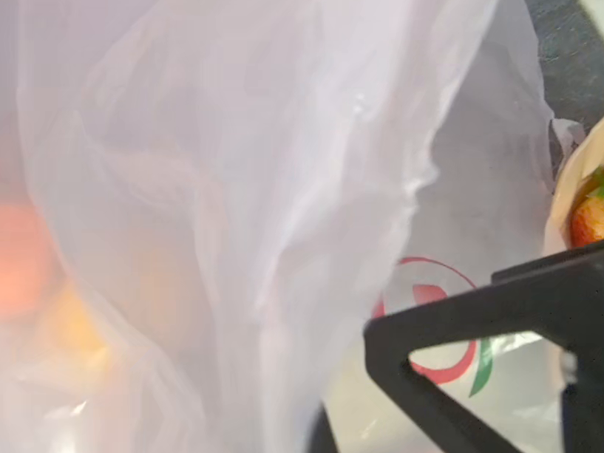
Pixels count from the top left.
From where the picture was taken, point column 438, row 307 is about 133 millimeters away.
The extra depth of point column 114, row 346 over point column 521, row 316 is 156 millimeters.
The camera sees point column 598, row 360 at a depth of 100 millimeters.
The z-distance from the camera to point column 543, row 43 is 327 millimeters.
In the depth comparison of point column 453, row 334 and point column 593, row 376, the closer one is point column 593, row 376.
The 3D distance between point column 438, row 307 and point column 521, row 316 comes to 23 millimeters.
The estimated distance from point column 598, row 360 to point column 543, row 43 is 285 millimeters.
